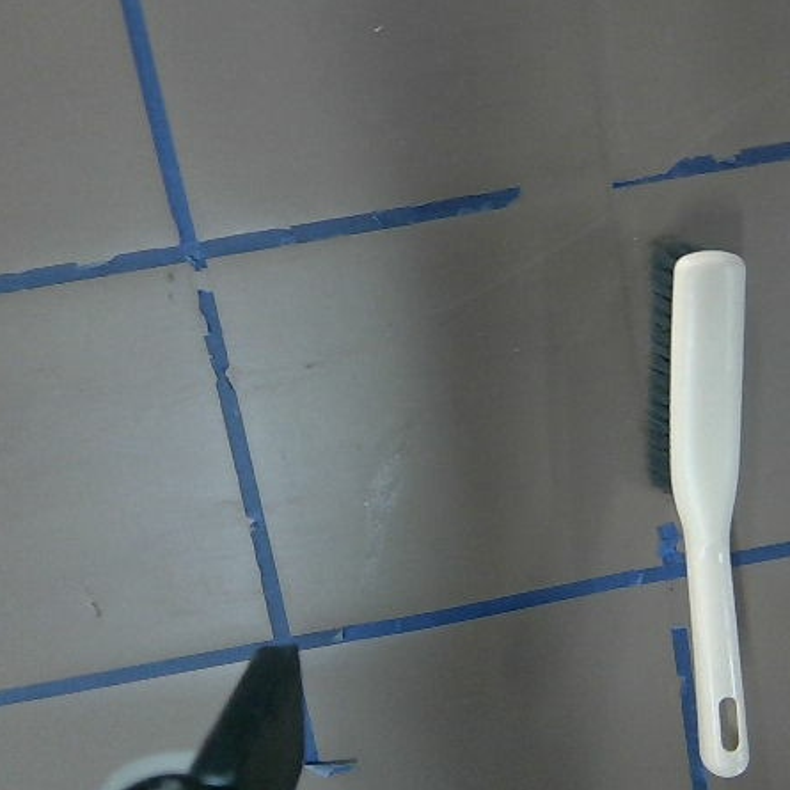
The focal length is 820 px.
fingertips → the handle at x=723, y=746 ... 326 mm.
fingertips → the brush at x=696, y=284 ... 300 mm.
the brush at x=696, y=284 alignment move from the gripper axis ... Right 96 mm, up 70 mm.
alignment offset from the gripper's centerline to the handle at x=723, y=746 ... Right 112 mm, down 170 mm.
